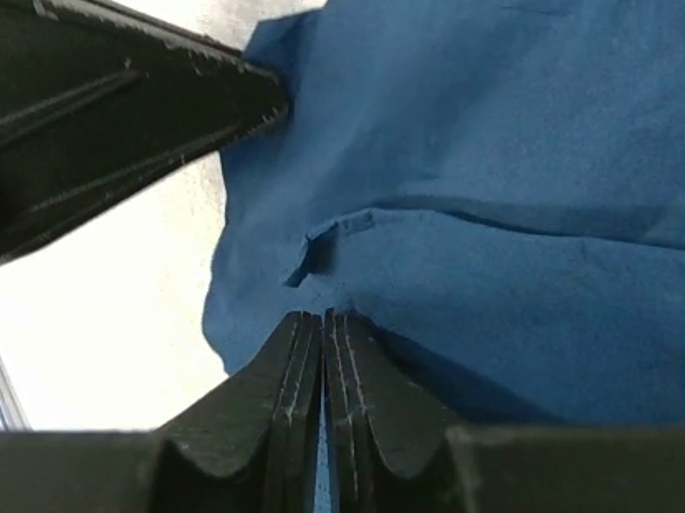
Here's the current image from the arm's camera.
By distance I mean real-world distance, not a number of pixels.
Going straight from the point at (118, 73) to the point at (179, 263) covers 11 cm.
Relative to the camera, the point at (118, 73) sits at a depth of 14 cm.
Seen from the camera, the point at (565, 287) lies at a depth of 10 cm.
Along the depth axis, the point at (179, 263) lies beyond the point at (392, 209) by 11 cm.
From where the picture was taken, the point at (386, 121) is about 13 cm away.
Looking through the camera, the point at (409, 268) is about 12 cm away.
